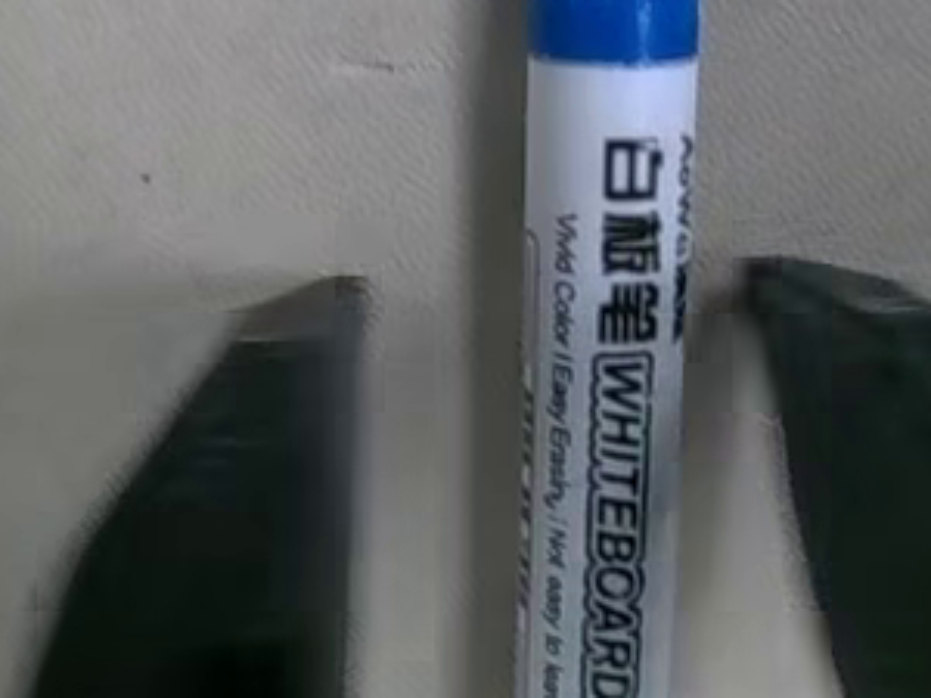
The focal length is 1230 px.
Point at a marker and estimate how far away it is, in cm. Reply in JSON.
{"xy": [609, 119], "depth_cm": 9.3}
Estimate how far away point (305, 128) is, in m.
0.102
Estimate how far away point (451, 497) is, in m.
0.112
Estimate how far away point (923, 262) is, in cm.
10.8
